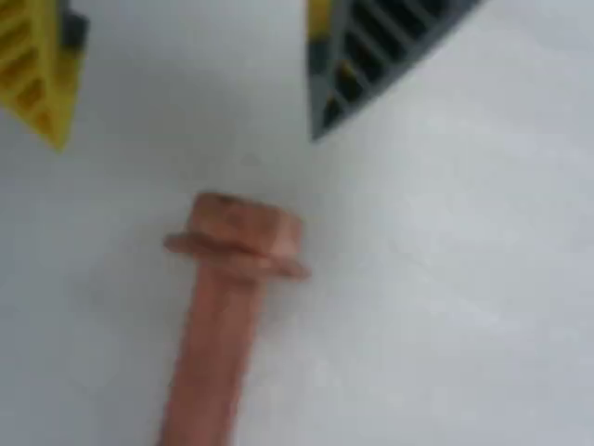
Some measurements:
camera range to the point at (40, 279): 150 mm
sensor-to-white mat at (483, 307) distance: 153 mm
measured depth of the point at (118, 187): 150 mm
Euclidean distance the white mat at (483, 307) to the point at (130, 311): 127 mm
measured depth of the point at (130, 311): 151 mm
